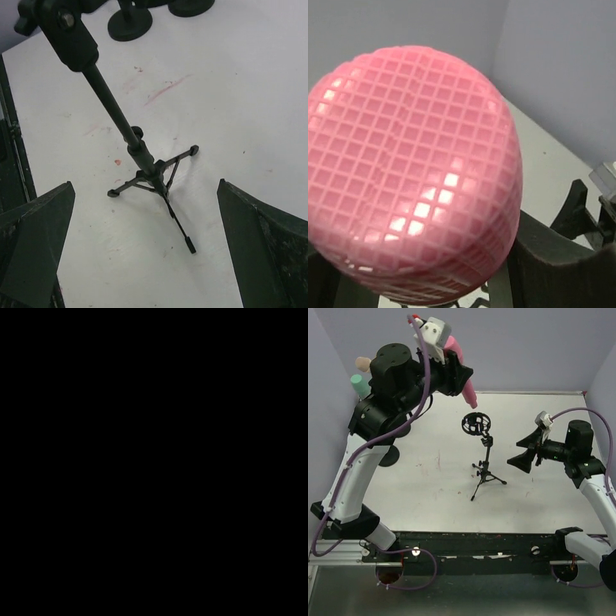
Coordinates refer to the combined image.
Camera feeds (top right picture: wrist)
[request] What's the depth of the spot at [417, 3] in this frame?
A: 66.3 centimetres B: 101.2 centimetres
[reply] A
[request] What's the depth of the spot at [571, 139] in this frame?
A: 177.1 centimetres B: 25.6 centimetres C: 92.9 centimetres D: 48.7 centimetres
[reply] C
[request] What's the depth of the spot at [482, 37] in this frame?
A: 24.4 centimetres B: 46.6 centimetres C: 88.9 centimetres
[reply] C
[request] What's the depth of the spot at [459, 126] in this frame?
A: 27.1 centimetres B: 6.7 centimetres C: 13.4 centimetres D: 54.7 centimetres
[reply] B
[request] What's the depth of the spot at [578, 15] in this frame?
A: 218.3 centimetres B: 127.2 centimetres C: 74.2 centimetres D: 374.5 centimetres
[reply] C
